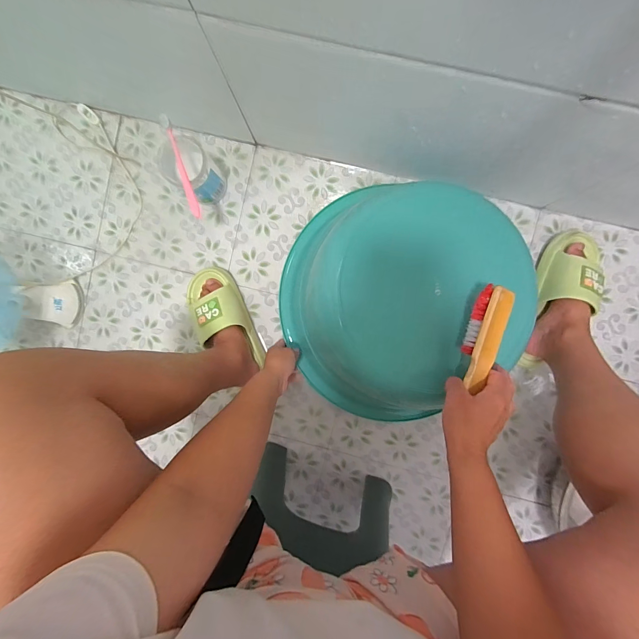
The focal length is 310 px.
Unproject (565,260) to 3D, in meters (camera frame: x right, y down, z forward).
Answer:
(0.466, -0.112, 0.594)

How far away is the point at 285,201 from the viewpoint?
662 millimetres

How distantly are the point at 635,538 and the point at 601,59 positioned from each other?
1.473 feet

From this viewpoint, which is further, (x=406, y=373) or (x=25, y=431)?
(x=406, y=373)

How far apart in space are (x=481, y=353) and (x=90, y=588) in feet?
1.383

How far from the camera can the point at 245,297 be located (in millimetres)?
682

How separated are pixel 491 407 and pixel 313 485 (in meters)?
0.482

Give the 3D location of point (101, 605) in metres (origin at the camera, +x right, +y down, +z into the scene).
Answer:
(-0.120, 0.158, 0.173)

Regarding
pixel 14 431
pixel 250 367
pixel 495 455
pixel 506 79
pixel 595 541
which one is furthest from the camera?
pixel 495 455

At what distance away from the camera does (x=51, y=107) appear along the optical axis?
2.220 feet

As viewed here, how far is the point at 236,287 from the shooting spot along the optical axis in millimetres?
660

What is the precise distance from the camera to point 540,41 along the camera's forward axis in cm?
30.7

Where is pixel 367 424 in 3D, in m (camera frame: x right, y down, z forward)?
(0.103, 0.229, 0.682)

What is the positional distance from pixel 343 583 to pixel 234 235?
0.613m

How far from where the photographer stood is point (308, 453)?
0.697m

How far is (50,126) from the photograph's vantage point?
2.188 feet

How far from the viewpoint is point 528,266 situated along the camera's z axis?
0.469m

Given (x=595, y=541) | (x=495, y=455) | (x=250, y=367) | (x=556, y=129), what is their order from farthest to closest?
(x=495, y=455)
(x=250, y=367)
(x=556, y=129)
(x=595, y=541)

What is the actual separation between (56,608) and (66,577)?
0.020m

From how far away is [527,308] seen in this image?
1.528 feet

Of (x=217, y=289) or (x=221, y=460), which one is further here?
(x=217, y=289)

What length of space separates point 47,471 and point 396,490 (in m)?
0.651

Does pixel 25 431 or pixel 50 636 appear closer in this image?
pixel 50 636
